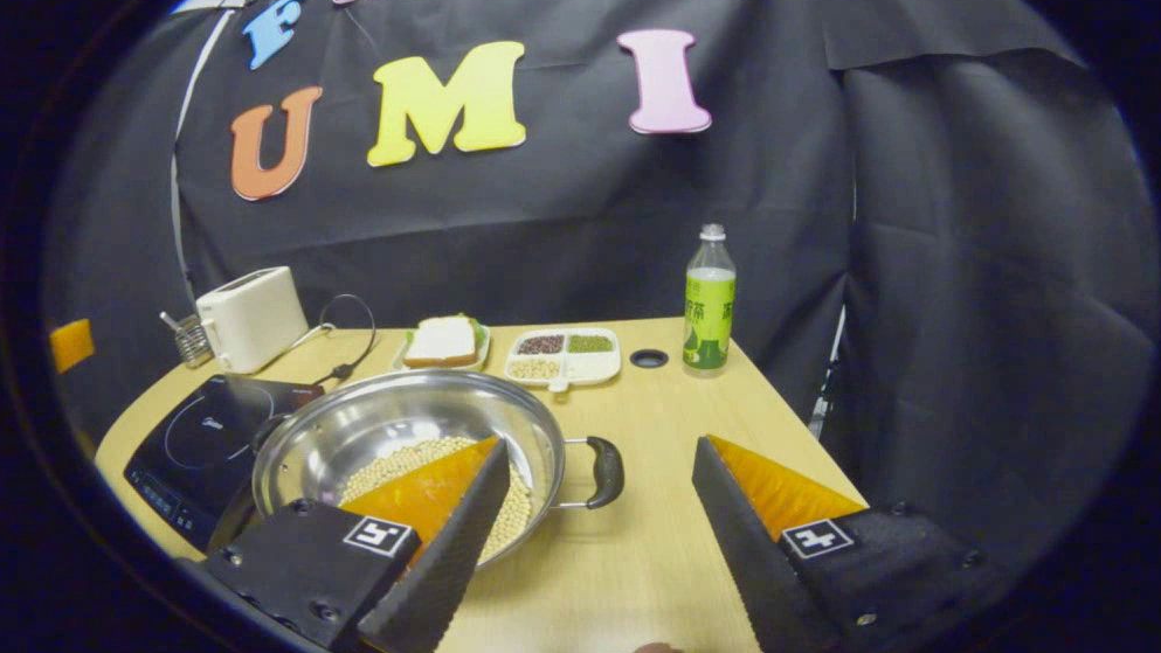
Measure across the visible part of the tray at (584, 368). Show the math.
Actual span ≈ 16.9 cm
Edges: (506, 363), (621, 355)
Span in the image = √((621 - 506)² + (363 - 355)²) = 115 px
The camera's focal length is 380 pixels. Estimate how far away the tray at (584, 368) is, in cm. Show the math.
Depth = focal length × actual span / span in the image = 380 × 16.9 / 115 = 55.8 cm
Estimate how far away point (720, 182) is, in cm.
74.7
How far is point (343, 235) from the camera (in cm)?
71.1
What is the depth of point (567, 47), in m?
0.645
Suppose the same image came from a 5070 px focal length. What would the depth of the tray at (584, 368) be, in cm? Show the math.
Depth = focal length × actual span / span in the image = 5070 × 16.9 / 115 = 745.1 cm
